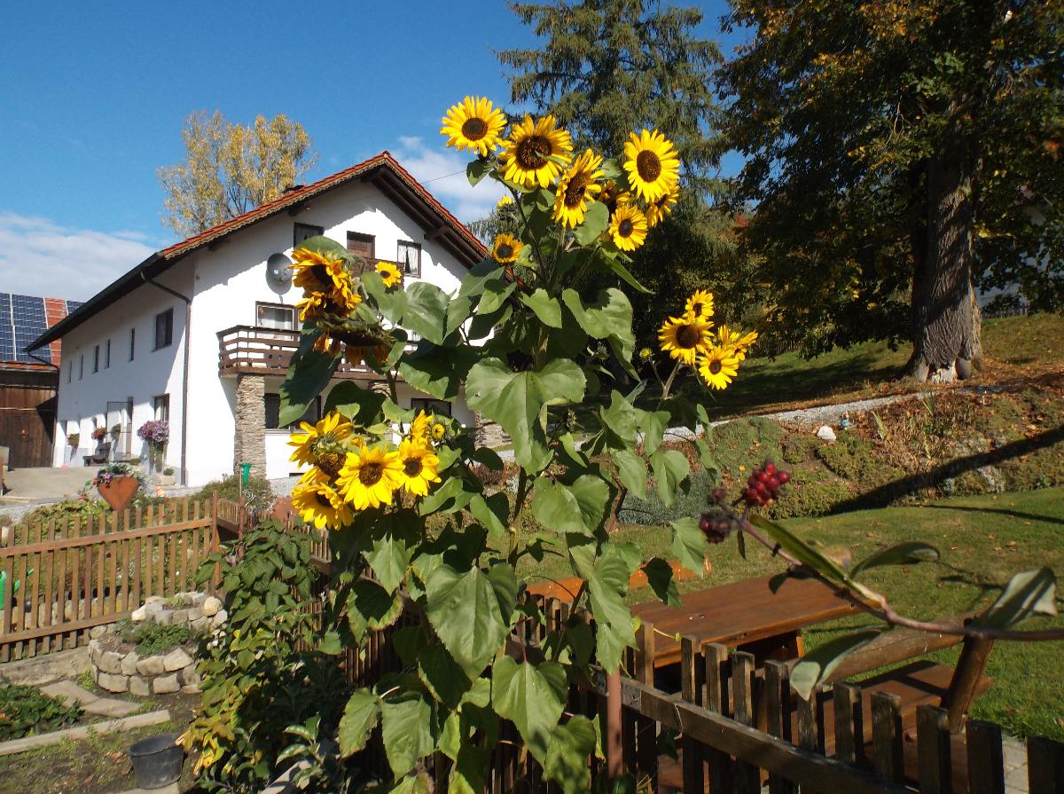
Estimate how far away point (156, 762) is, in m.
3.926
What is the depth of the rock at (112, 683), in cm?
548.8
